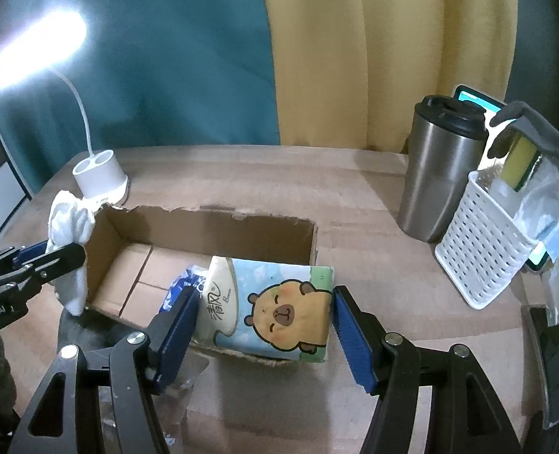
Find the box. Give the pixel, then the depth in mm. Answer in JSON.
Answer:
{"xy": [203, 226], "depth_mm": 242}

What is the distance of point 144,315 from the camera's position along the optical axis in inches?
8.78

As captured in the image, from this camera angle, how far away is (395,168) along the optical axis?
0.391 metres

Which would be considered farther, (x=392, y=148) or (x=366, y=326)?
(x=392, y=148)

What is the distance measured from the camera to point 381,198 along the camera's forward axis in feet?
1.106

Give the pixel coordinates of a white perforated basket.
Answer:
[485, 242]

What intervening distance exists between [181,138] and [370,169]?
38.1 cm

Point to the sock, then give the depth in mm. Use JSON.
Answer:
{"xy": [67, 222], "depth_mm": 125}

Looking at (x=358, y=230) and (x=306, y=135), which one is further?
(x=306, y=135)

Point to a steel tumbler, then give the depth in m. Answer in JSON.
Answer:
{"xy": [441, 170], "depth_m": 0.204}

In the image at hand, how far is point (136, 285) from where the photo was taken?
248 millimetres

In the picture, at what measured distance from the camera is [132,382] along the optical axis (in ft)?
0.162

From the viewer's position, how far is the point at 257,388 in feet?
0.582

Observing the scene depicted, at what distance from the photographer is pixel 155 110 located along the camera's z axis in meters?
0.417

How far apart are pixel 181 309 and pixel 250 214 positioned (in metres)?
0.139

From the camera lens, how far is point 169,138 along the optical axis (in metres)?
0.474

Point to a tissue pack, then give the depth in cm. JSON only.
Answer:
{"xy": [276, 311], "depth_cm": 10.6}

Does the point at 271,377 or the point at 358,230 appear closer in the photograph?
the point at 271,377

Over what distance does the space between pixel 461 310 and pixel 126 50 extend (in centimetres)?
64.8

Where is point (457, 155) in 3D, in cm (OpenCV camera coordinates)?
(17.0, -6.6, 18.3)

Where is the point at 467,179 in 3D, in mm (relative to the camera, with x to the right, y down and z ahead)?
(190, -46, 192)

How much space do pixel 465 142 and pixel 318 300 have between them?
0.200 m
